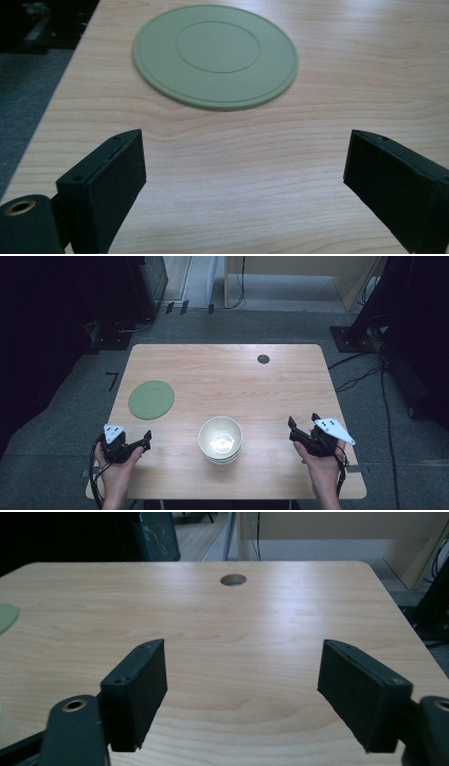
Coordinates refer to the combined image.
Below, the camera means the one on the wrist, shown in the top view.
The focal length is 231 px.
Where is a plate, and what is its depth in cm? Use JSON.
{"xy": [214, 56], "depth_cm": 21.4}
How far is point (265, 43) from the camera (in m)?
0.234
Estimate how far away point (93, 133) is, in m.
0.159
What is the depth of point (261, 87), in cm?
19.6
